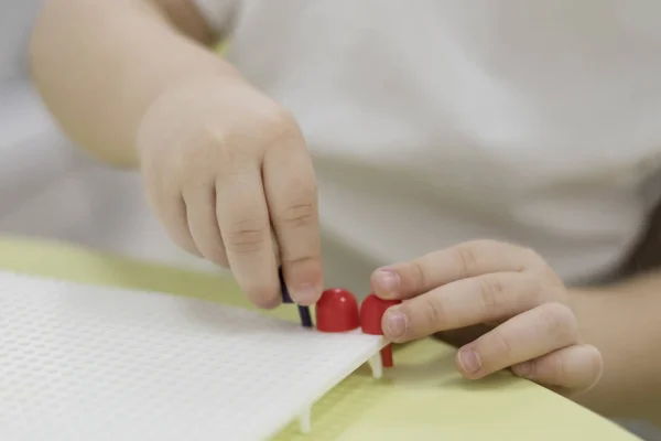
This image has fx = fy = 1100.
What's the z-distance of the red peg at 375,322 from the camera? In inches, please. Tell me briefly.
Roughly 13 inches.
What's the z-distance of the spot at 636,53 from the camera? In inches, please. Tell me briefly.
Roughly 17 inches.
What's the z-distance of the spot at 108,341 from the camera? In inches, please. Tell me briefly.
Roughly 13 inches.
What's the z-distance of the spot at 159,147 from the camera? In inches, please. Tell me briefly.
Roughly 14 inches.
